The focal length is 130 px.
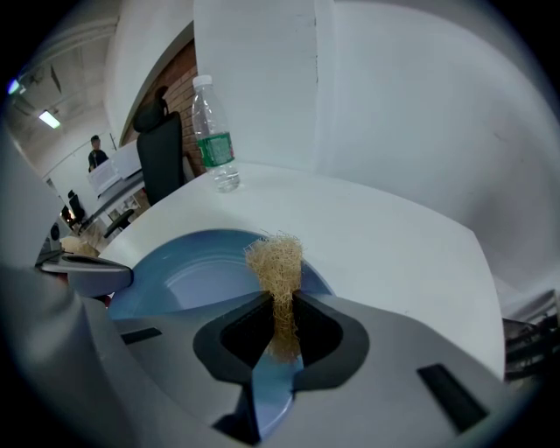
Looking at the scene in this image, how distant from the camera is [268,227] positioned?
0.609 feet

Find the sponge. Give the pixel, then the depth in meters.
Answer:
[276, 262], 0.100 meters

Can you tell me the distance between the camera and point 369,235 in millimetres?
161

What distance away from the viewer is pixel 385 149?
218mm

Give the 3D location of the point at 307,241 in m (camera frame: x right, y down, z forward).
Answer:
(0.031, 0.022, 0.165)

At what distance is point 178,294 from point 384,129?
428 mm

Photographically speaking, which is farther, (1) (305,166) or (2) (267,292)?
(1) (305,166)

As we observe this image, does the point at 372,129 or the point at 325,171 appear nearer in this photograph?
the point at 372,129

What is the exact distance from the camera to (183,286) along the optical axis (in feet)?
0.390

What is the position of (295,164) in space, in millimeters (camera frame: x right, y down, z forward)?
(32, -155, 326)

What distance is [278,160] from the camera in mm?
341

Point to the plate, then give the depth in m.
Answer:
(200,276), 0.128 m

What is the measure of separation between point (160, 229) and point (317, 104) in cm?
39.9

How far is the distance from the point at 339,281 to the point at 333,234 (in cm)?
6.3

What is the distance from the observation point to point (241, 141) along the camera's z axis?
359mm

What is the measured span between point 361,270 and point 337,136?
0.934 ft

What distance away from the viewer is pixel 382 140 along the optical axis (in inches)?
8.29

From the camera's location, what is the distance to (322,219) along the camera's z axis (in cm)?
19.1

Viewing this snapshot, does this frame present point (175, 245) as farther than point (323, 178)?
No
